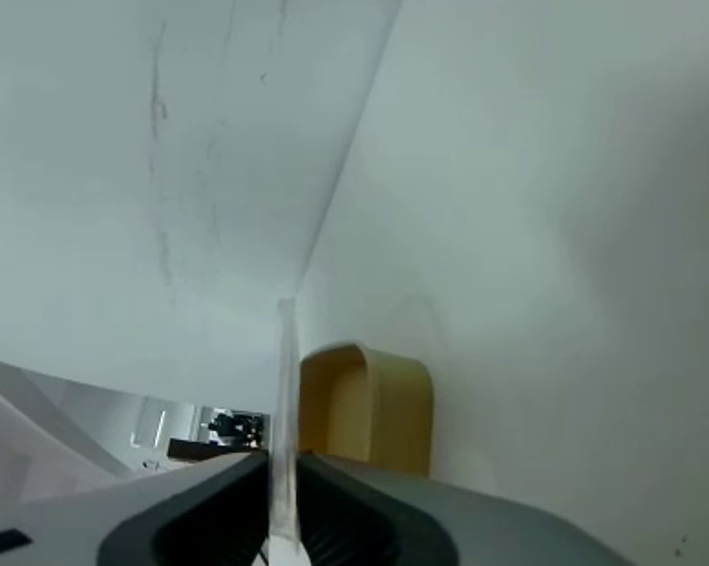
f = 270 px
**Depth ordering question: pixel (439, 188) in front of pixel (309, 88) relative to the camera? Return JSON.**
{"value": true}

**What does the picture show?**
A gripper's dark fingers hold a thin pale strip near a tan, open container, with large whitish surfaces around them and part of a room visible at the lower left.

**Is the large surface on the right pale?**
Yes, the large surface on the right is a pale, whitish colour.

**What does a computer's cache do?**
A cache keeps frequently used data close at hand so it can be accessed faster.

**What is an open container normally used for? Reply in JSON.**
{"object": "open container", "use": "holding or storing things"}

**Of pixel (370, 198) and the tan container located at (371, 406), which has the smaller depth? Return JSON.**
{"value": "tan container located at (371, 406)"}

